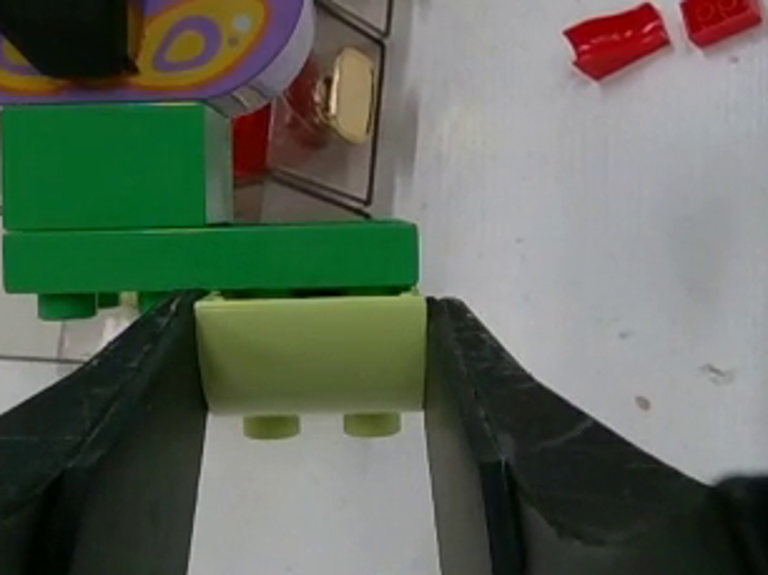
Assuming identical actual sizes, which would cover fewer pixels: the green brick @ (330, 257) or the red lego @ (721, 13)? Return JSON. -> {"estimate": "the red lego"}
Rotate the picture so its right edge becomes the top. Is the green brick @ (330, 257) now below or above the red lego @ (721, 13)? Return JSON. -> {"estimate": "below"}
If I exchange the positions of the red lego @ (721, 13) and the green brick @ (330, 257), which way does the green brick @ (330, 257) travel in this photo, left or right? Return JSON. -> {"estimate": "right"}
